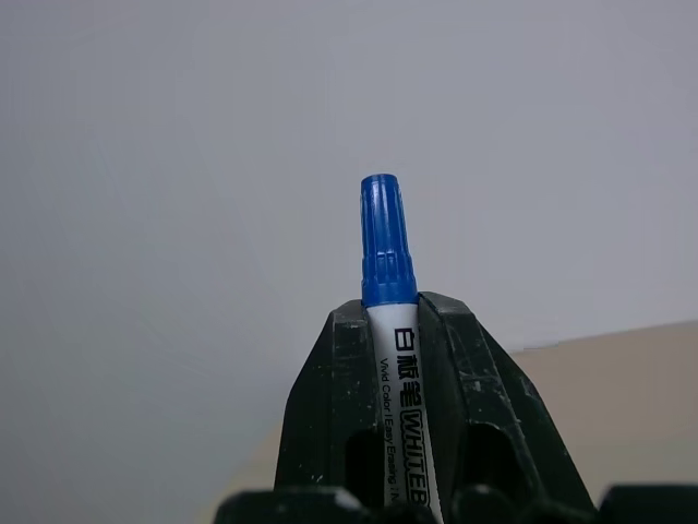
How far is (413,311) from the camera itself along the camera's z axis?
93 mm

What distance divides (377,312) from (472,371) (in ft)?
0.10

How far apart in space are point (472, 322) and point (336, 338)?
2.5 centimetres

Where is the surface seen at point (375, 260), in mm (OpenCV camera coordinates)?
(6, -1, 100)

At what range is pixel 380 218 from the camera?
0.342 ft

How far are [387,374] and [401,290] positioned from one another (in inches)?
0.73

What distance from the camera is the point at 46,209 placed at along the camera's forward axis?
2.656ft

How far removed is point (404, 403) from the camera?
8.6 cm

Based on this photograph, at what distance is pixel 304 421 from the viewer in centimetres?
6.1

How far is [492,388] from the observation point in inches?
2.49

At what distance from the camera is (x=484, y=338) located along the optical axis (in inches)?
2.99

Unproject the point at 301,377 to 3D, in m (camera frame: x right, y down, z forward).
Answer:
(-0.008, 0.018, 0.069)

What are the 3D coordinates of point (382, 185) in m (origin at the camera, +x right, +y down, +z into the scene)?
(0.008, -0.020, 0.108)

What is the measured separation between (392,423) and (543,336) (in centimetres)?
56.1

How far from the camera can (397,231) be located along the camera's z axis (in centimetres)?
10.3

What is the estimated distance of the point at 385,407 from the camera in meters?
0.09
